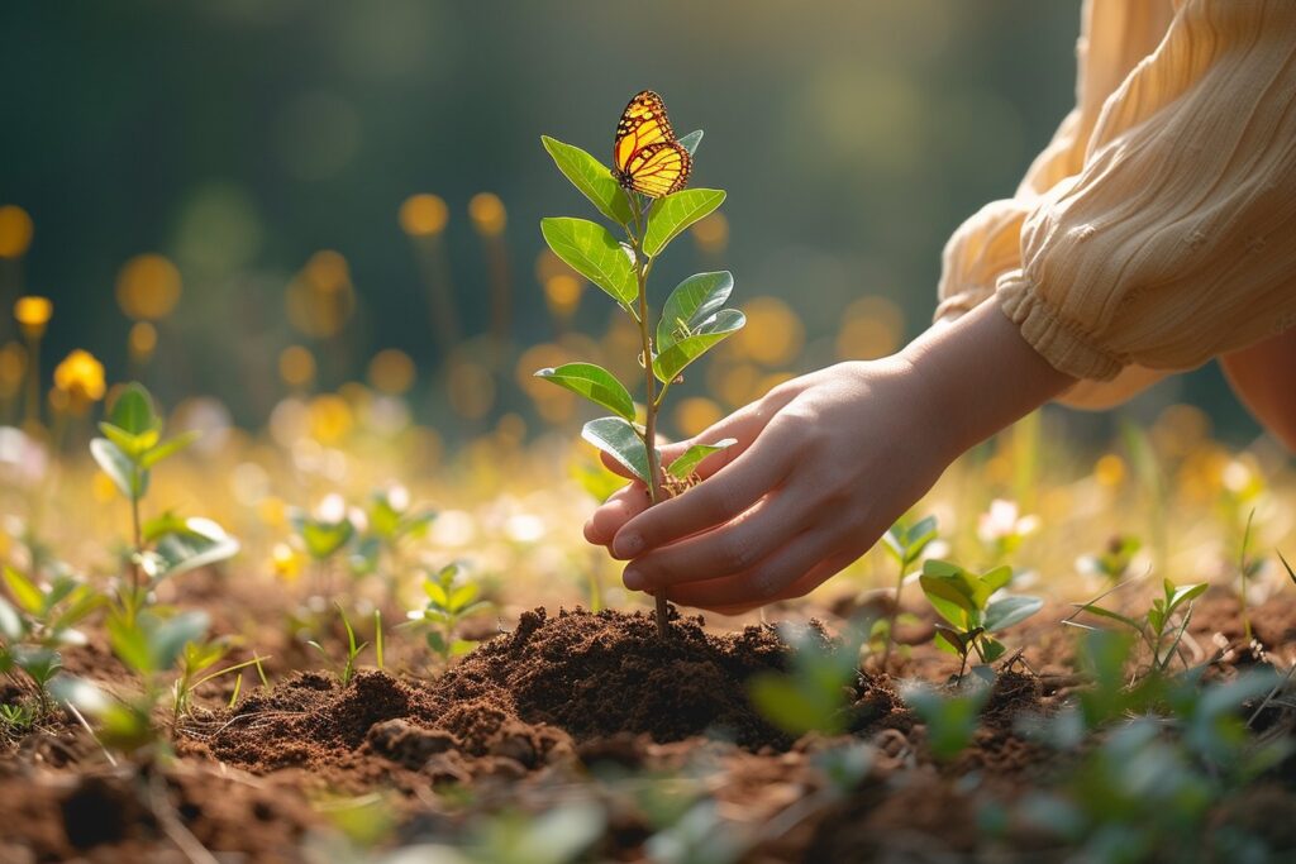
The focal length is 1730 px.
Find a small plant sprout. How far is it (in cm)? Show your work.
Location: (629, 290)
Opposite edges: (637, 96), (663, 636)
Size in pixels = sqrt((663 - 637)^2 + (636 - 96)^2) = 541 px
True size ≈ 23.0 cm
Distance = focal length * true size / size in pixels = 1730 * 23.0 / 541 = 73.5 cm
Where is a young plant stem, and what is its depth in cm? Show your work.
Location: (649, 385)
Opposite edges: (634, 195), (665, 638)
Size in pixels = sqrt((665 - 634)^2 + (638 - 195)^2) = 444 px
True size ≈ 19.0 cm
Distance = focal length * true size / size in pixels = 1730 * 19.0 / 444 = 74.0 cm
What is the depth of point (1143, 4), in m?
0.991
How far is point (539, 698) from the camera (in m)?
0.732
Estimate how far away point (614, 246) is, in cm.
72.9
